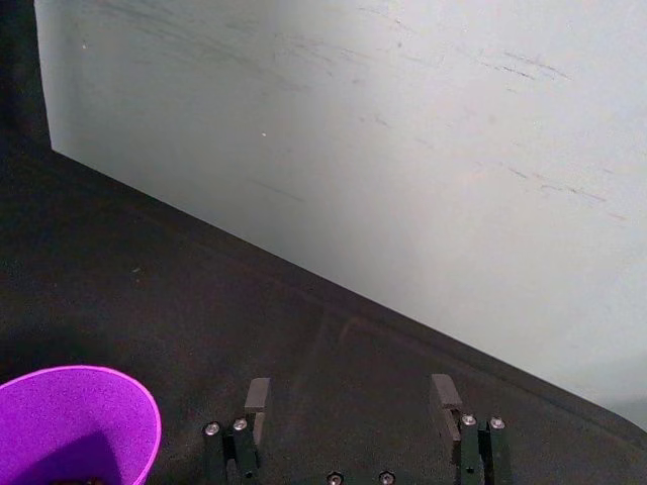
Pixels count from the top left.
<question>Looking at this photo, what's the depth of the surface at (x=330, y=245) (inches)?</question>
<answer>About 29.9 in.</answer>
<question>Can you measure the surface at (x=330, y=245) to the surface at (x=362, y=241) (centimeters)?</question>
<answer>About 6.4 cm.</answer>
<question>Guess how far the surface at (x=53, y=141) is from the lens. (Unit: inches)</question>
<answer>About 35.1 in.</answer>
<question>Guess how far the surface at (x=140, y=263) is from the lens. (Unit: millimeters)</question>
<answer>About 365 mm.</answer>
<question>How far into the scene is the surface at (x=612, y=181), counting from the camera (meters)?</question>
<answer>About 0.574 m.</answer>
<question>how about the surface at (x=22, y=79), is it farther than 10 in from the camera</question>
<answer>Yes.</answer>
